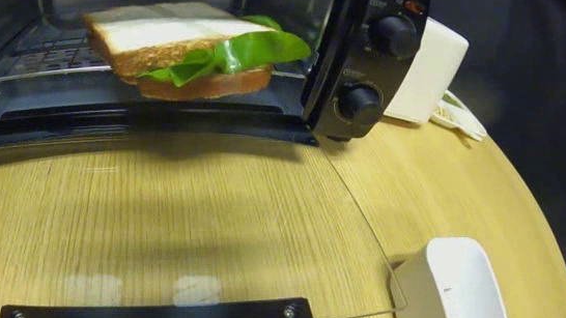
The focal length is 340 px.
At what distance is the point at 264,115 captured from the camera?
0.872ft

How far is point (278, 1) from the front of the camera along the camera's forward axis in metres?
0.294

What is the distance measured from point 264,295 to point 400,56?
202mm

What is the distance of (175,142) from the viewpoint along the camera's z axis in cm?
26.4

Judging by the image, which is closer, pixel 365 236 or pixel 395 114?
pixel 365 236

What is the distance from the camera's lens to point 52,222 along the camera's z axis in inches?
6.66

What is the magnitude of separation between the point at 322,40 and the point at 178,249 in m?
0.190

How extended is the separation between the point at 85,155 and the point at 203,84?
0.372 feet

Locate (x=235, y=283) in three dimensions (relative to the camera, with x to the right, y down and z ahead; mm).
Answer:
(-24, 80, 178)

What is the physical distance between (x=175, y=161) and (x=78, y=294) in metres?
0.135

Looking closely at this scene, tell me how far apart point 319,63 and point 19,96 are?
0.222 m

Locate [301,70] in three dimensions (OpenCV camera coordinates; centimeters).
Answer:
(1.9, -7.8, 25.7)

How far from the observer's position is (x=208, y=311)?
0.123m

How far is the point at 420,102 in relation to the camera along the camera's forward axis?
1.261 feet

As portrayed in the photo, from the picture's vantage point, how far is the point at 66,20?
294 millimetres

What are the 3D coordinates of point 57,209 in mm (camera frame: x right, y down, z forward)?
(-140, 32, 178)

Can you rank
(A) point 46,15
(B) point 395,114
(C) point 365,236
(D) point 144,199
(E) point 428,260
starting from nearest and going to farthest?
(E) point 428,260
(D) point 144,199
(C) point 365,236
(A) point 46,15
(B) point 395,114

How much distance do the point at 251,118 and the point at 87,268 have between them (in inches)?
6.74

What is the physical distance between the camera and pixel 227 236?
8.00 inches

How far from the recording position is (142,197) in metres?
0.207

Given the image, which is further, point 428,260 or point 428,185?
point 428,185

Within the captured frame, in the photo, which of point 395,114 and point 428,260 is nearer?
point 428,260

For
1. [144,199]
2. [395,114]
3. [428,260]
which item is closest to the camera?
[428,260]
